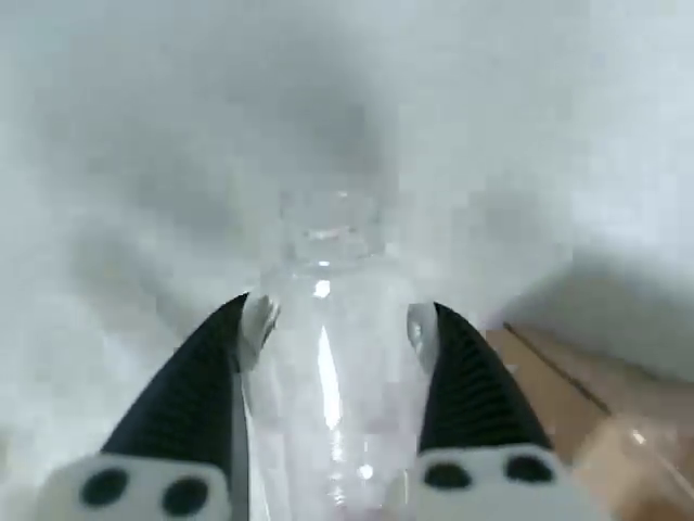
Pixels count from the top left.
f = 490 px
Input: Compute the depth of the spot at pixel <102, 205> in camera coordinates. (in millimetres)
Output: The camera is 125 mm from the spot at pixel <102, 205>.
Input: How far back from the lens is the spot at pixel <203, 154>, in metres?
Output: About 0.128 m from the camera.
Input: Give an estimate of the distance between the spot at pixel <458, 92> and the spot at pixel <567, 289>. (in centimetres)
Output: I'd say 8.1 cm.
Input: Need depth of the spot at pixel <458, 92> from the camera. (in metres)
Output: 0.138 m.
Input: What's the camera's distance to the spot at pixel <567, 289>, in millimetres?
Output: Estimated at 173 mm.
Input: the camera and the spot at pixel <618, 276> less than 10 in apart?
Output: yes
